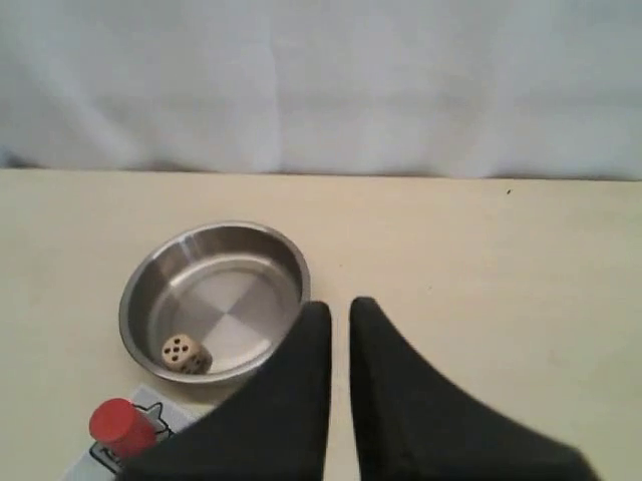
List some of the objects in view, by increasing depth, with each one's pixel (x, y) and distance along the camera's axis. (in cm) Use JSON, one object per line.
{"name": "red cylinder", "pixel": [117, 425], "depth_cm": 37.9}
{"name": "white card", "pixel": [97, 463], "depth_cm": 41.5}
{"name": "wooden dice", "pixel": [181, 353], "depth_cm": 44.0}
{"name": "metal bowl", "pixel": [237, 289], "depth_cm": 51.7}
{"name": "white curtain", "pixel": [430, 87], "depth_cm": 51.7}

